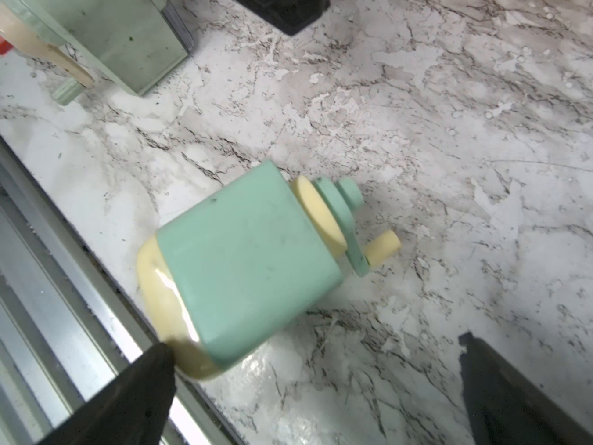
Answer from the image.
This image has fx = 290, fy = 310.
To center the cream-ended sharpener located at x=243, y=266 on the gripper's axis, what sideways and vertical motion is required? Left: 2.5 cm, then up: 2.4 cm
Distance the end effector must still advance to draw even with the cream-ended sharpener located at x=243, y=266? About 1.5 cm
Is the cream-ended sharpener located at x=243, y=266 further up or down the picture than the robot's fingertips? Up
